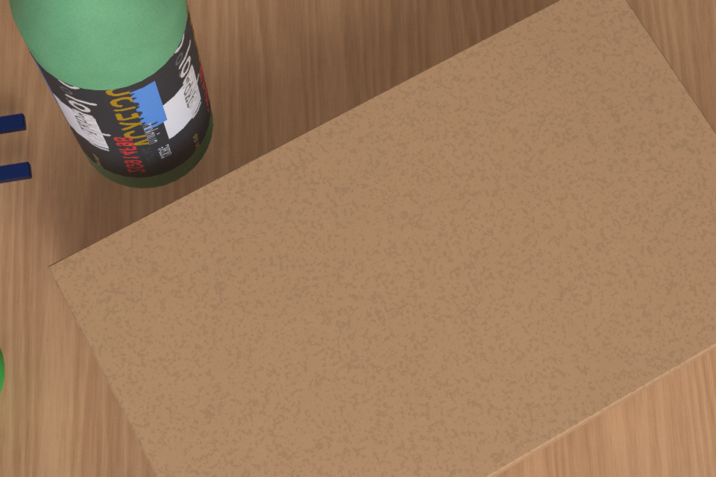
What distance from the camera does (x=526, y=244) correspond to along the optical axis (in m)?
0.511

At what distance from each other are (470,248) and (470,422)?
6.7 centimetres

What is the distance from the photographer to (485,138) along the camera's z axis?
20.54 inches

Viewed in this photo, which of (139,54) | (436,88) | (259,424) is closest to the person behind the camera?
(139,54)

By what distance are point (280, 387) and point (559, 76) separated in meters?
0.167

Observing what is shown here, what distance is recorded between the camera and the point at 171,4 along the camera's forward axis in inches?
17.41

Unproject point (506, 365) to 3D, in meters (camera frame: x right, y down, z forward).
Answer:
(0.056, 0.048, 0.498)

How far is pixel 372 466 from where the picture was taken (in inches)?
19.14

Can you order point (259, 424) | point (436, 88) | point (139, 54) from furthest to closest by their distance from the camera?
1. point (436, 88)
2. point (259, 424)
3. point (139, 54)

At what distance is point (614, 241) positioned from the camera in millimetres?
512

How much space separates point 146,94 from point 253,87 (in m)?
0.113

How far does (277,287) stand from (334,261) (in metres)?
0.024

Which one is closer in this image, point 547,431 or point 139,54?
point 139,54

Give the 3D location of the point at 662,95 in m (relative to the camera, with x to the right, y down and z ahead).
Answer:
(0.122, -0.058, 0.529)

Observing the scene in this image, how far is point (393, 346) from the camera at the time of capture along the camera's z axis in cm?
49.9

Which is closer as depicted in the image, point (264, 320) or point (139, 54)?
point (139, 54)

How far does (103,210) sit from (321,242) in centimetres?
11.0

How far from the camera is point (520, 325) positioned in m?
0.502

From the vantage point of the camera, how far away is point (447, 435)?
0.490 meters

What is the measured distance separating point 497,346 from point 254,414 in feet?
0.312

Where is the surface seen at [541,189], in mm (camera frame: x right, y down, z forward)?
(72, -19, 517)

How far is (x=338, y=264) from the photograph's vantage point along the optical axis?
0.507 m
